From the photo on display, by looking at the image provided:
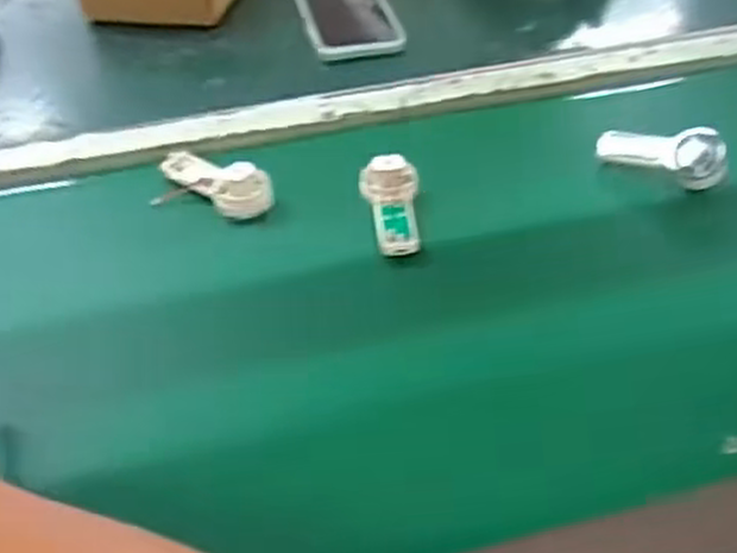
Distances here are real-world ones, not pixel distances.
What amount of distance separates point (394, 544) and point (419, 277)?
175mm

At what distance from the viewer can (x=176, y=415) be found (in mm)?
547

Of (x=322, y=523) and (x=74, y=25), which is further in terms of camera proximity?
(x=74, y=25)

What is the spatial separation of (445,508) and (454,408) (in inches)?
2.43

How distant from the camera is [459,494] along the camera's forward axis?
1.790ft

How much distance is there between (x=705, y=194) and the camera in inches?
25.22

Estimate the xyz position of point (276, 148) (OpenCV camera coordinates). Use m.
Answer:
(-0.070, -0.098, 0.695)

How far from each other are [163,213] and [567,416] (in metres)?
0.32

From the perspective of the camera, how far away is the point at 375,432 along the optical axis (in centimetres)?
55.8

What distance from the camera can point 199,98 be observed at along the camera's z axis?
0.78 m

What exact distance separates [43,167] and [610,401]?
44.4 cm

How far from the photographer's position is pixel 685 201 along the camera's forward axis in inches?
25.36

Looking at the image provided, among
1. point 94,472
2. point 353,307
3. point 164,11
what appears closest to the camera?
point 94,472

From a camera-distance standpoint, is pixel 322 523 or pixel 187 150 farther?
pixel 187 150

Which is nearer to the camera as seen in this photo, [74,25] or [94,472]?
[94,472]

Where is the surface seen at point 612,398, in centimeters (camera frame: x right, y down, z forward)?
(15.0, 7.5, 54.4)

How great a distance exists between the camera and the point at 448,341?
57.9 centimetres

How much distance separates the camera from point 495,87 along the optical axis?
750mm

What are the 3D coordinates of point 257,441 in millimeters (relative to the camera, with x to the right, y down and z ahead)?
(-67, 100, 549)

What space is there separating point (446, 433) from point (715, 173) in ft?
0.89

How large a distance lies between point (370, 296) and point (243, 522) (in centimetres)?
16.6

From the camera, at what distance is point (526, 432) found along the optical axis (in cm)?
55.2

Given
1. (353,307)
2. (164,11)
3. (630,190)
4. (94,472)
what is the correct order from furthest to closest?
(164,11) > (630,190) > (353,307) > (94,472)
